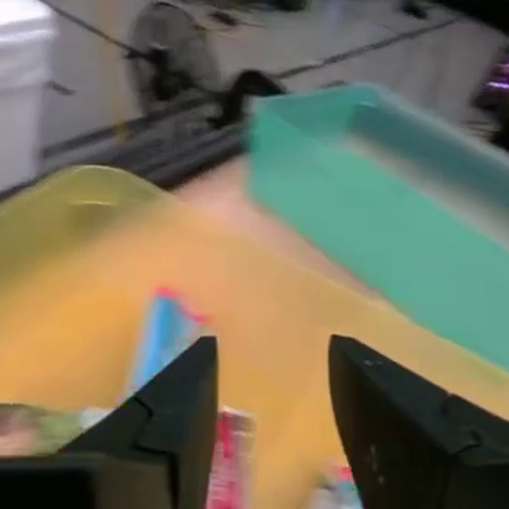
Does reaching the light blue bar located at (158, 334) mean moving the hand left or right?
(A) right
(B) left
B
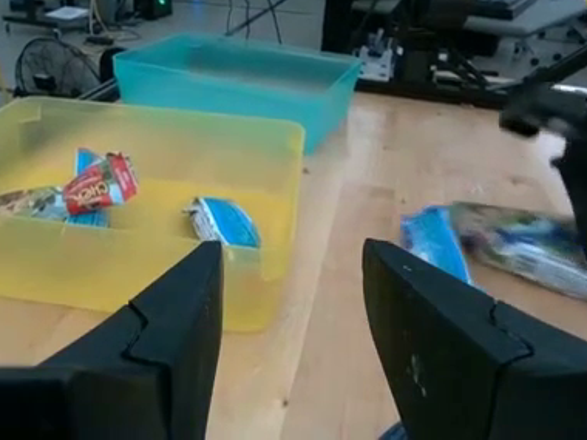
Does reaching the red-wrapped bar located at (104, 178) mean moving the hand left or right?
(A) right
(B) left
B
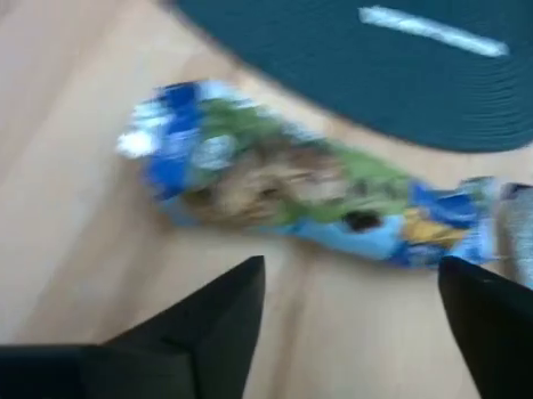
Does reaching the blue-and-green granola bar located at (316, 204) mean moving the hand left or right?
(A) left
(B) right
A
